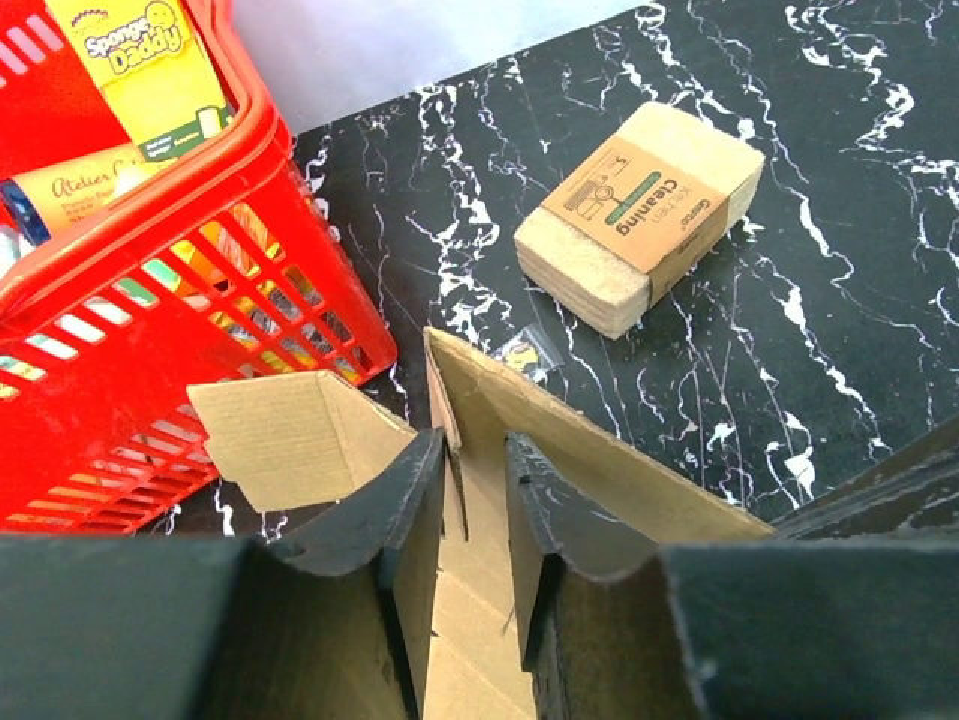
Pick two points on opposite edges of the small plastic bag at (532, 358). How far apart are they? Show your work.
True size ≈ 3.7 cm
Endpoints: (513, 337), (546, 374)
Apparent size = √((546 − 513)² + (374 − 337)²) = 50 px
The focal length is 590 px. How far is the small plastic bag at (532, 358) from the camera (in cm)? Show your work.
Distance = focal length × true size / apparent size = 590 × 3.7 / 50 = 43.7 cm
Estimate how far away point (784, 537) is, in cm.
10.9
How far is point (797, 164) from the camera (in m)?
0.430
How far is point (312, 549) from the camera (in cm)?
7.4
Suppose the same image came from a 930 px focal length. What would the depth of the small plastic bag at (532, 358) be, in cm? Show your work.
Distance = focal length × true size / apparent size = 930 × 3.7 / 50 = 68.8 cm
